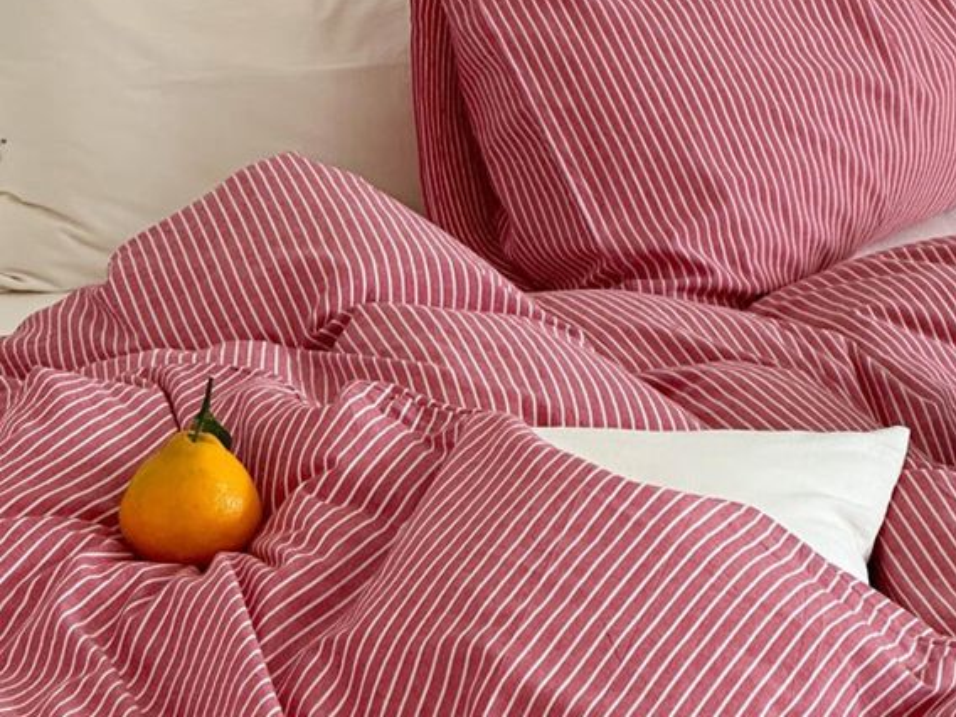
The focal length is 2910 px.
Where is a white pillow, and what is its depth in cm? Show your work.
Pixel: (768, 475)
Edge pixels: (536, 431), (889, 499)
Size in pixels = √((889 − 536)² + (499 − 431)²) = 359 px
Real size ≈ 22.5 cm
Distance from the camera = focal length × real size / size in pixels = 2910 × 22.5 / 359 = 182.4 cm
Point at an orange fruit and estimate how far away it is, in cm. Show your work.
Pixel: (191, 497)
Edge pixels: (155, 559), (228, 435)
Size in pixels = √((228 − 155)² + (559 − 435)²) = 144 px
Real size ≈ 9.2 cm
Distance from the camera = focal length × real size / size in pixels = 2910 × 9.2 / 144 = 185.9 cm
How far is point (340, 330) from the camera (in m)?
2.115
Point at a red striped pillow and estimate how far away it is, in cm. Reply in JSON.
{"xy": [729, 73], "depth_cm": 243.0}
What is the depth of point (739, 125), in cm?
241.8
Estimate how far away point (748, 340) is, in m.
2.190
